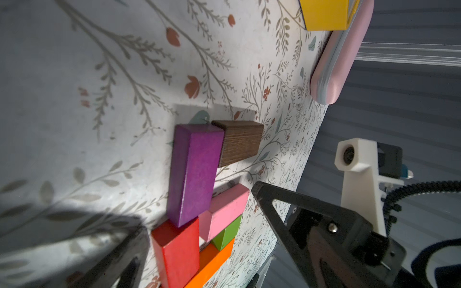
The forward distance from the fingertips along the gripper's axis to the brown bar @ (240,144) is 5 cm.
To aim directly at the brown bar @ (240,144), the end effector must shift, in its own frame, up.
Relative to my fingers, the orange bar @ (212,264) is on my left.
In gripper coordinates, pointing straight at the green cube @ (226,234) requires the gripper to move down.
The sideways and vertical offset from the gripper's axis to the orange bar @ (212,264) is 2 cm left and 8 cm down.
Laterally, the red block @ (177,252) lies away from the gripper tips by 4 cm left.
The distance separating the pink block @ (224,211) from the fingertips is 4 cm.
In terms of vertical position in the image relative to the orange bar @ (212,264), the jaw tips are further up.
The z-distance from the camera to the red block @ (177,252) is 11 cm.
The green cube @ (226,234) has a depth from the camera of 16 cm.
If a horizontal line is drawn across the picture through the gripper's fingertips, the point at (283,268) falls below it.
